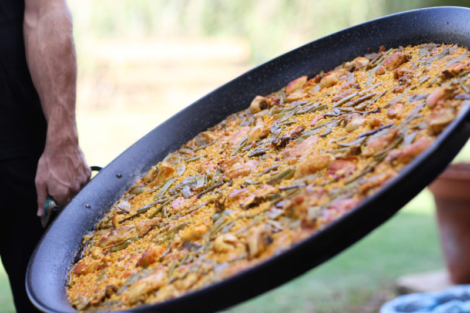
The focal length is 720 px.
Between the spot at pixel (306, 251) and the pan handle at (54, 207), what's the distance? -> Approx. 421 millimeters
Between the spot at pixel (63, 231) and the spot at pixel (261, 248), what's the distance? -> Approx. 326 millimeters
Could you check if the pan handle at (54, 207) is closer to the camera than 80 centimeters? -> Nope
